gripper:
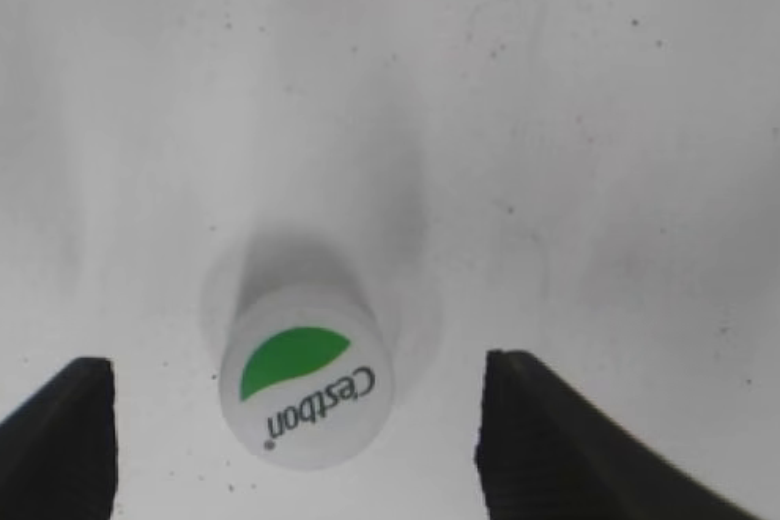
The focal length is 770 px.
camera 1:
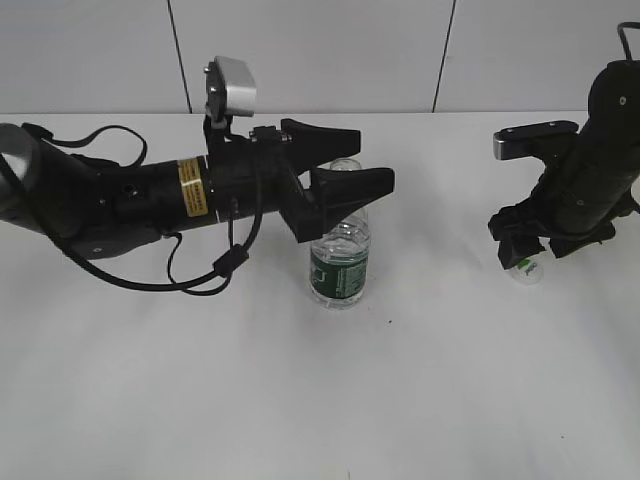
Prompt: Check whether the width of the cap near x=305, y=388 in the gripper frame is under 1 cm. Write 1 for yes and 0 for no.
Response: 0

